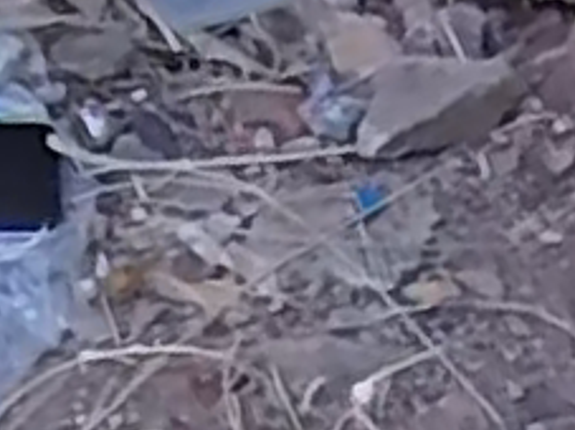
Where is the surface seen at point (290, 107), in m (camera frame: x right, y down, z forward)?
(0.001, -0.057, 0.781)

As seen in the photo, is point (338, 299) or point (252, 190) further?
point (252, 190)

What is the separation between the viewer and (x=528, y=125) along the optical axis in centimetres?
76.4

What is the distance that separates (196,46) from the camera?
0.830m

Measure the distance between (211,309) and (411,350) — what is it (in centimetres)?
8.8

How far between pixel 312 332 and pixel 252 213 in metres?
0.085

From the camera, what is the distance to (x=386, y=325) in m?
0.644

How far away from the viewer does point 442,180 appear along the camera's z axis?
0.736 metres

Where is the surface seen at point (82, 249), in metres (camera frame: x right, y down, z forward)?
(-0.096, 0.016, 0.684)

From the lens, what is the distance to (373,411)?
2.000 ft

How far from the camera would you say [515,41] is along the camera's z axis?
0.841 meters

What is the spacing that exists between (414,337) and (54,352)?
0.509 feet

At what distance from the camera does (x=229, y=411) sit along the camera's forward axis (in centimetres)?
60.3

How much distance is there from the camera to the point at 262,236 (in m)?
0.682

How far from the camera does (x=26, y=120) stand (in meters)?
0.734

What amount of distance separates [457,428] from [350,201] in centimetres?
14.3

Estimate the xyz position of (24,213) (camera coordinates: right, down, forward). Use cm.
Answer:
(-12.7, -0.1, 70.5)

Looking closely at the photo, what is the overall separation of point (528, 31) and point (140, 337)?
331 millimetres

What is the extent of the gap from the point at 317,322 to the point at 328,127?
0.480 feet
